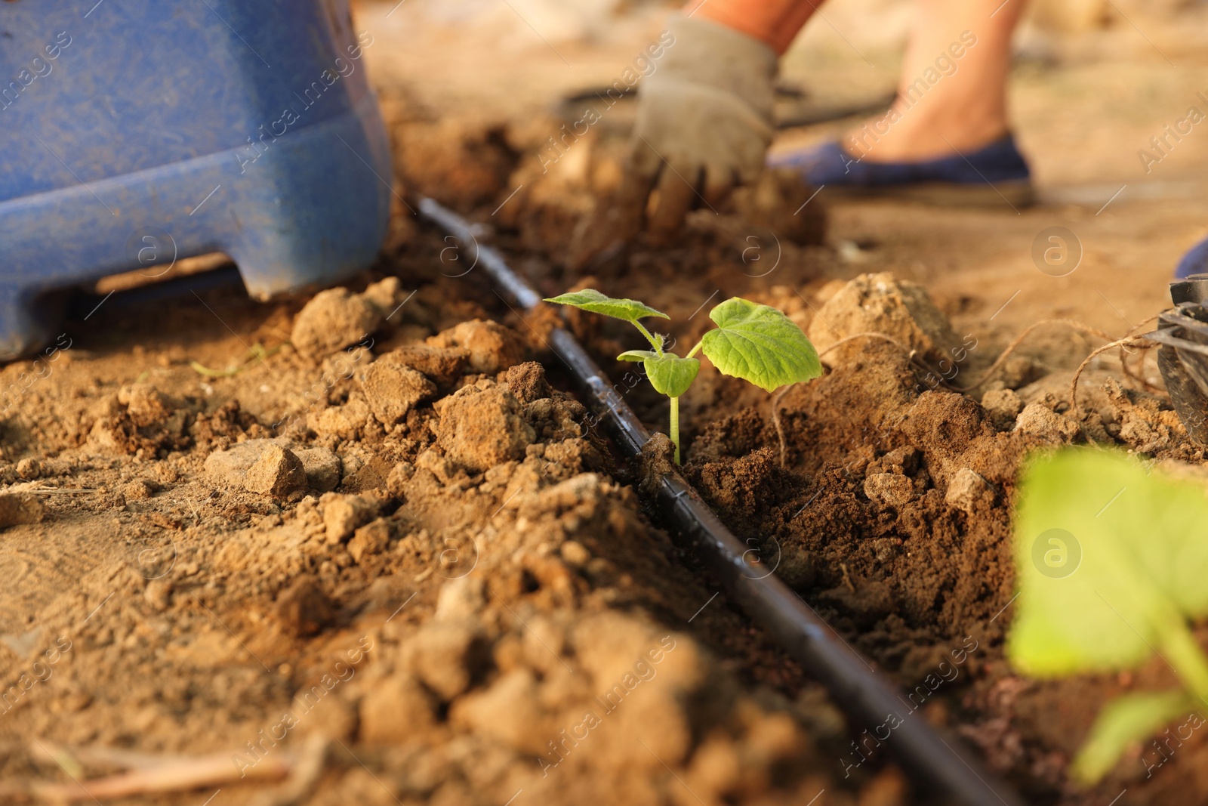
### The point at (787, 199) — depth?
879 mm

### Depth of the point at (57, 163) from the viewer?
642 mm

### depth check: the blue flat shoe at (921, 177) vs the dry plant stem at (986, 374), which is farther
The blue flat shoe

